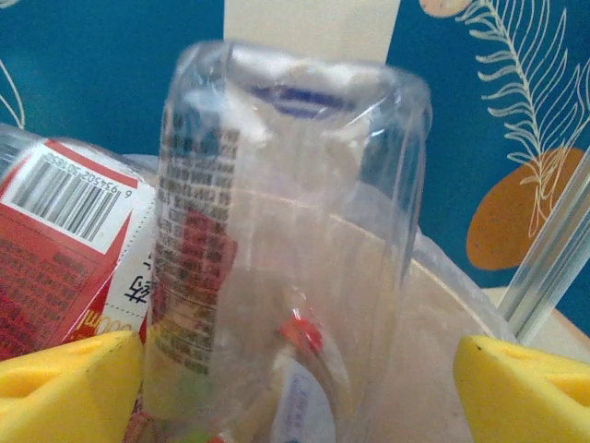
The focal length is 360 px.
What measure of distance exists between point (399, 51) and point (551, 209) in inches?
10.97

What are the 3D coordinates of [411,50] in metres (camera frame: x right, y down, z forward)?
(0.091, -0.132, 0.278)

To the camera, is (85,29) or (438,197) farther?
(438,197)

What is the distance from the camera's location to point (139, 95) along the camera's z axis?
9.94 inches

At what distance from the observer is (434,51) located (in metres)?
0.28

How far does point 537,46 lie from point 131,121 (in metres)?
0.33

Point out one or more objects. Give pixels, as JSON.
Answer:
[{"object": "tall clear plastic bottle", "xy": [286, 185]}, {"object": "red-and-white labelled bottle", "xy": [55, 240]}]

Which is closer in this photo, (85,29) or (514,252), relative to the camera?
(85,29)

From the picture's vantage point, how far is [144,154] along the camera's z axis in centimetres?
27.5

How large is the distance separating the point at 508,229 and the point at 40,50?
46.1 cm

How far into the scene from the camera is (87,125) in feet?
0.84

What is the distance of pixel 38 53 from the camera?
22.7 cm

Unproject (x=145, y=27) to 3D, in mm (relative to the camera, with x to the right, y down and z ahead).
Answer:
(-96, -125, 232)

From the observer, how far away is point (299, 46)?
0.848 ft

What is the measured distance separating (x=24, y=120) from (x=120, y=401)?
0.794 feet

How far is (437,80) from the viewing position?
0.30 metres

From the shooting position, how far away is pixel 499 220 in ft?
1.31

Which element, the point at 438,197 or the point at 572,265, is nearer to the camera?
the point at 438,197
